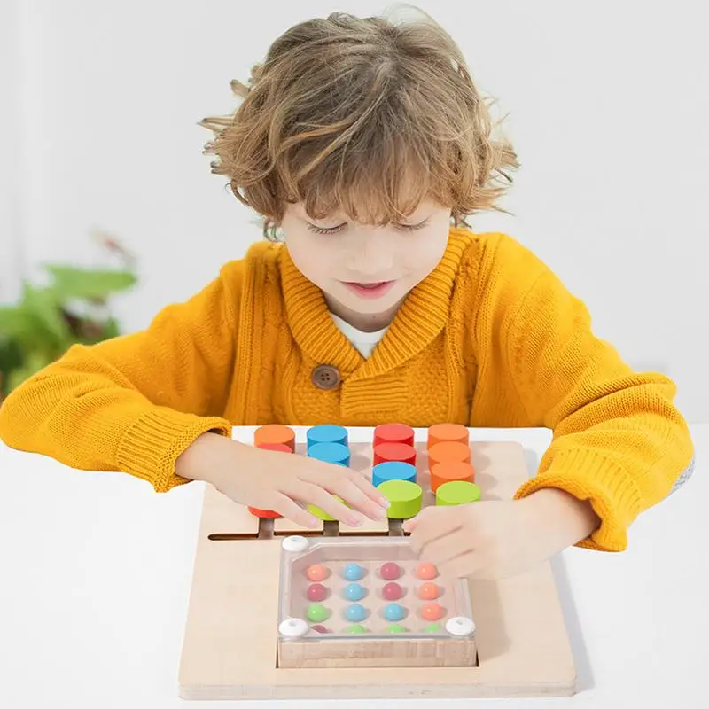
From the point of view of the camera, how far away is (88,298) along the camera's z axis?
242 cm

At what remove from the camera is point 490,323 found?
1287 millimetres

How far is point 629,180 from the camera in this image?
2264mm

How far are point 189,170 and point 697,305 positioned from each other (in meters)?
1.07

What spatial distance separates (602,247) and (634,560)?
4.43 feet

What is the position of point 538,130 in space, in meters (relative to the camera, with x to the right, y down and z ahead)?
(0.35, -0.42, 2.21)

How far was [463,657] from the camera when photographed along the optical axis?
2.90 ft

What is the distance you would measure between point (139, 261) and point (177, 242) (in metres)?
0.10

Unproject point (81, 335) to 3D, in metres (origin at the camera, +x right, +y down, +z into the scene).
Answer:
(-0.57, -0.04, 2.44)

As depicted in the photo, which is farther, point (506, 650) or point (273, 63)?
point (273, 63)

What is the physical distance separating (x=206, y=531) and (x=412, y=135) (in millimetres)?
399

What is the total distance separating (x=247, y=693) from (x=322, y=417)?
0.51 meters

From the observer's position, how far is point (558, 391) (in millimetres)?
1225

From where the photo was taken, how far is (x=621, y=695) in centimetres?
89

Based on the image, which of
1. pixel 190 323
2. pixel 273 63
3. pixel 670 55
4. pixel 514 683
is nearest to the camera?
pixel 514 683

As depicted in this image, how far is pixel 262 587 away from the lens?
0.98 metres

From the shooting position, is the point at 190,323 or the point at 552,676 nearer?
the point at 552,676

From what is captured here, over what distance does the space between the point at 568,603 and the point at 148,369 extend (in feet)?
1.76

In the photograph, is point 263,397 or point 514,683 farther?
point 263,397

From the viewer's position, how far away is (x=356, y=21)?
110 cm

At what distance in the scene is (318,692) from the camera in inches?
34.3

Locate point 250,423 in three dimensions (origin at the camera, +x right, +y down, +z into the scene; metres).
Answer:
(-0.12, 0.08, 1.38)

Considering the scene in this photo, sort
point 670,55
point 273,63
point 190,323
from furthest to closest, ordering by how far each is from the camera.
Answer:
point 670,55 → point 190,323 → point 273,63
